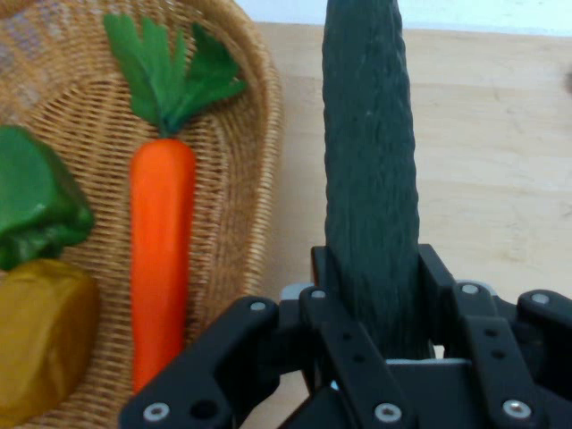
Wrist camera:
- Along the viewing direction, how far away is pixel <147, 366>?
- 29.1 centimeters
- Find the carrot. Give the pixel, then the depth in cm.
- <161, 258>, 30.9 centimeters
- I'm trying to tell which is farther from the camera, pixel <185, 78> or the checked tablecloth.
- Not visible
